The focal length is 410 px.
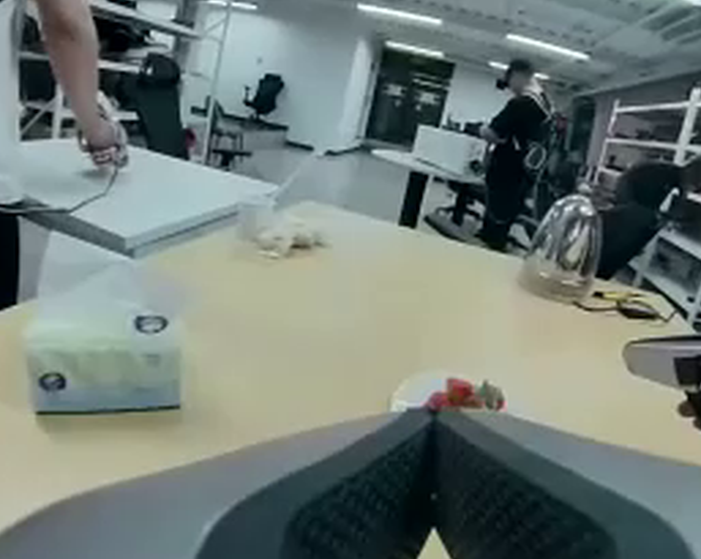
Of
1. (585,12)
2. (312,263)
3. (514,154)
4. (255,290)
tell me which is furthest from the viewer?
(585,12)

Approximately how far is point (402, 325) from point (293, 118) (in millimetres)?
4980

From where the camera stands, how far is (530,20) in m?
3.86

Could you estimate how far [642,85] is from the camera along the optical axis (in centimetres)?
375.8

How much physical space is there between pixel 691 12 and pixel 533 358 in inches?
166.98

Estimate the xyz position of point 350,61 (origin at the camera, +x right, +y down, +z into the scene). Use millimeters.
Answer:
(-66, -2659, 4607)

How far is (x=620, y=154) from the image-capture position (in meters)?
3.87

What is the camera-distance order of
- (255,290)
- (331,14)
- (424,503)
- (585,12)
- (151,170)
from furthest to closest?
(331,14) → (585,12) → (151,170) → (255,290) → (424,503)

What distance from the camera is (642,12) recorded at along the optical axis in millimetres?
3000

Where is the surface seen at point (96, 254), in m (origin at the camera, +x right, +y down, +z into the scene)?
(-0.197, -0.014, 0.304)

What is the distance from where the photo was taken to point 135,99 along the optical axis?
5.699 feet

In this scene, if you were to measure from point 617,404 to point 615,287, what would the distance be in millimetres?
537

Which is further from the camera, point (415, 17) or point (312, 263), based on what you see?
point (415, 17)

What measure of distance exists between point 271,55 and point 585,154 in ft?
13.56

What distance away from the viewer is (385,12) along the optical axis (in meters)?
4.23

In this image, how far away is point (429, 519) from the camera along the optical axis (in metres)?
0.11

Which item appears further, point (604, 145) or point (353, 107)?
point (353, 107)

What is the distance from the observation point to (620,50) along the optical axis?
366.5 cm

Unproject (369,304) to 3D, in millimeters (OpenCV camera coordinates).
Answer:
(28, 37, 615)

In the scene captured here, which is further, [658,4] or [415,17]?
[415,17]

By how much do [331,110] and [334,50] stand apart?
75.9cm

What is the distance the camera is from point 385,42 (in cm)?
444.8

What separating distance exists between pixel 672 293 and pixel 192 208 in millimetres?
3585
